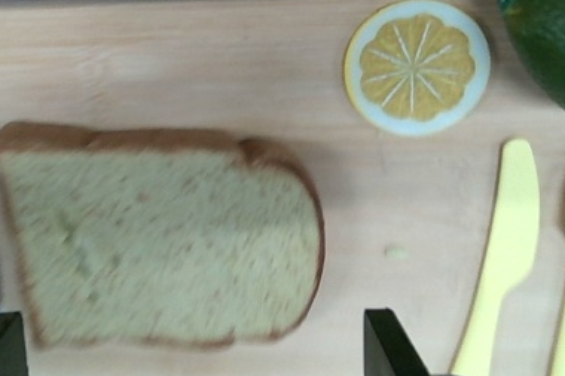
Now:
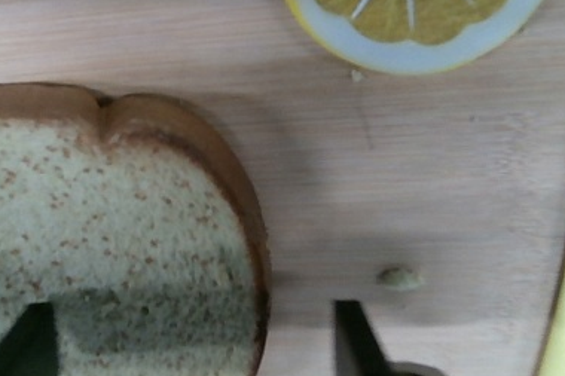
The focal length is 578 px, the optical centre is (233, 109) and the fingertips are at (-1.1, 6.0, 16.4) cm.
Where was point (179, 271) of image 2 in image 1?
[276, 240]
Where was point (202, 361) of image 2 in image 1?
[280, 298]
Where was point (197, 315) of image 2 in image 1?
[281, 268]
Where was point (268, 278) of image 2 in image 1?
[325, 247]
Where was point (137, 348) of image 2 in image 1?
[242, 289]
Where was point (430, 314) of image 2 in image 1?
[411, 277]
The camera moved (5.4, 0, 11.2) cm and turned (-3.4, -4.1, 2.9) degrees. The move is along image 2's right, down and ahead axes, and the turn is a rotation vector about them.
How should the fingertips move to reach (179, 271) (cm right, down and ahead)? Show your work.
Same point in image 1: (276, 240)
Lens distortion: small
Without the rotation = (276, 240) rotated by (3.4, 4.1, -2.9) degrees = (323, 202)
Shift in x = 323 - 179 = 144 px
Pixels from centre = 323 - 233 = 90 px
Depth = (focal length · move right - pixels from centre · move ahead) / shift = (578 · 5.4 - 90 · 11.2) / 144 = (3121.2 - 1008) / 144 = 2113.2 / 144 = 14.7 cm
Right of the camera = (x - centre x) · depth / focal length = (179 - 233) · 14.7 / 578 = -1.4 cm
Down from the camera = (y - centre y) · depth / focal length = (271 - 109) · 14.7 / 578 = 4.1 cm
From the fingertips = (right, down, depth) - fingertips = (-1.4, 4.1, 14.7) - (-1.1, 6.0, 16.4) = (-0.3, -1.9, -1.7) cm
Between the fingers? no
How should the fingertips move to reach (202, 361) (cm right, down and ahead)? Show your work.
Same point in image 1: (280, 298)
Lens distortion: small
Without the rotation = (280, 298) rotated by (3.4, 4.1, -2.9) degrees = (329, 259)
Shift in x = 329 - 202 = 127 px
Pixels from centre = 329 - 233 = 96 px
Depth = (focal length · move right - pixels from centre · move ahead) / shift = (578 · 5.4 - 96 · 11.2) / 127 = (3121.2 - 1075.2) / 127 = 2046 / 127 = 16.1 cm
Right of the camera = (x - centre x) · depth / focal length = (202 - 233) · 16.1 / 578 = -0.9 cm
Down from the camera = (y - centre y) · depth / focal length = (361 - 109) · 16.1 / 578 = 7.0 cm
From the fingertips = (right, down, depth) - fingertips = (-0.9, 7.0, 16.1) - (-1.1, 6.0, 16.4) = (0.2, 1.0, -0.3) cm
Between the fingers? maybe
